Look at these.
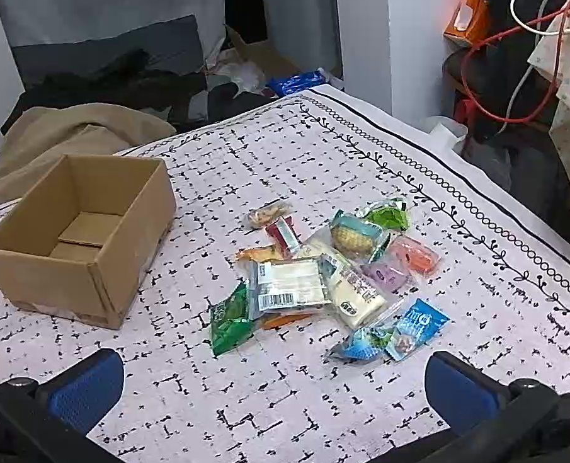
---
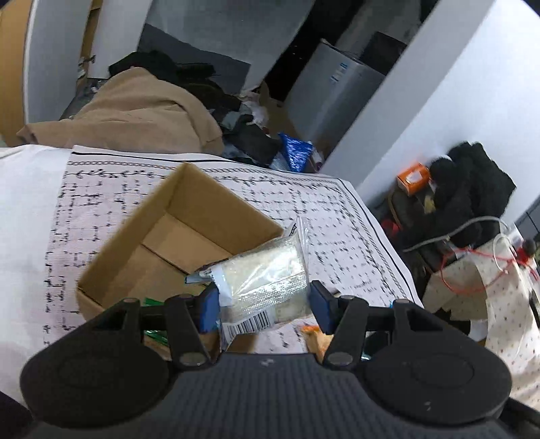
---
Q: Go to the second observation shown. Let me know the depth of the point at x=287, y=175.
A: 56.5 cm
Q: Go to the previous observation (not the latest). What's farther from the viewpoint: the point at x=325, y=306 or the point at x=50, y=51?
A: The point at x=50, y=51
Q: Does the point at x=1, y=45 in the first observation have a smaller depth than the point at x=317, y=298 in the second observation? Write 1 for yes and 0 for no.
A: 0
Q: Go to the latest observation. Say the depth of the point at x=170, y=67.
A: 119.6 cm
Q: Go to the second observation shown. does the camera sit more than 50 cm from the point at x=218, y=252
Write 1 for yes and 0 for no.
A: 0
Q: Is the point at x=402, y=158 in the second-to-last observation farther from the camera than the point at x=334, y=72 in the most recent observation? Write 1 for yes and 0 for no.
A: 0
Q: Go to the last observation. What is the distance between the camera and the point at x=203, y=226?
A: 34.1 cm
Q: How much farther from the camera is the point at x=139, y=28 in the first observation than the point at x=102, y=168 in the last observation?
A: 161.6 cm
